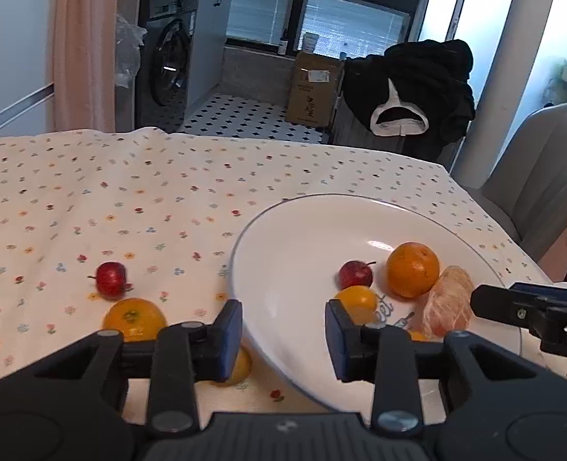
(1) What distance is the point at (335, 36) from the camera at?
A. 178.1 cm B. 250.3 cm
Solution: B.
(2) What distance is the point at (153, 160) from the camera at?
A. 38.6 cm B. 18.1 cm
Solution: A.
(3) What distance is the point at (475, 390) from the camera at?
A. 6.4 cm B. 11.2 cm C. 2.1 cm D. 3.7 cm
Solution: A.
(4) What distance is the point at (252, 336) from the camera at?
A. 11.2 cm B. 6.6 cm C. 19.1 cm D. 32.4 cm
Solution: C.
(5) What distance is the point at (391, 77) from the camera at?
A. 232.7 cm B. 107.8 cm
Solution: B.
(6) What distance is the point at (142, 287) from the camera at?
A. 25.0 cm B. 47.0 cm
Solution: A.
